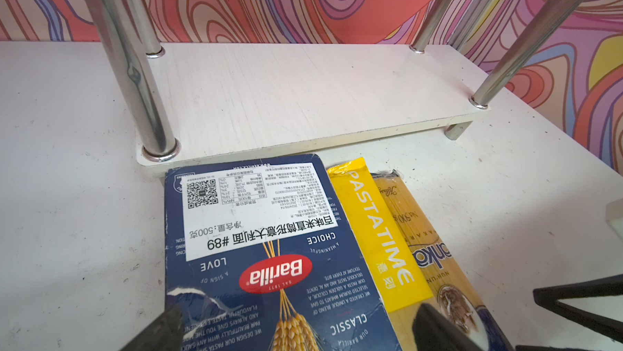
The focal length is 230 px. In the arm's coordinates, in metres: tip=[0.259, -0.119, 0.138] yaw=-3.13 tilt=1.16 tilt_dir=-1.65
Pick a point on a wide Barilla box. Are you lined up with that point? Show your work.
Wide Barilla box: at (268, 289)
Going straight down, the gripper lands at: (278, 341)
Gap right in the picture ≈ -0.008 m
Gap up in the picture ≈ 0.026 m
Picture right, in the arm's axes = (cos(yaw), sin(yaw)) = (cos(-3.13), sin(-3.13)) = (-1.000, -0.012)
Picture up, in the arm's axes = (-sin(yaw), cos(yaw)) = (0.012, -1.000)
Move = gap right × picture right + gap up × picture up = -0.008 × (-1.000, -0.012) + 0.026 × (0.012, -1.000) = (0.008, -0.026) m
New position = tip + move = (0.259, -0.119) + (0.008, -0.026) = (0.267, -0.145) m
Distance to move = √(0.008² + (-0.026)²) = 0.027 m
Lined up (within 0.02 m)? 0.027 ≥ 0.02, so no
